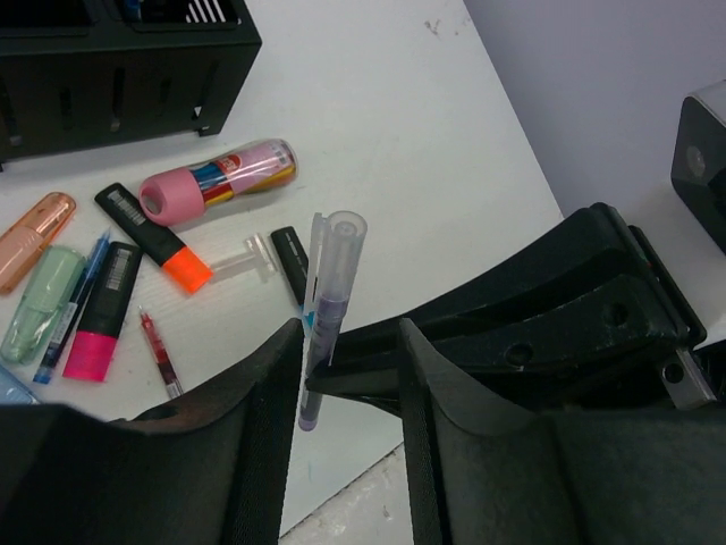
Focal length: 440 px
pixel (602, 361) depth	14.2 cm
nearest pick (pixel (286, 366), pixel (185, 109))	pixel (286, 366)
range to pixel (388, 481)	41.6 cm
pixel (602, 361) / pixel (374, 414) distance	31.4 cm
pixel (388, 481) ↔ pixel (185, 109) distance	37.1 cm
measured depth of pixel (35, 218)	31.4 cm
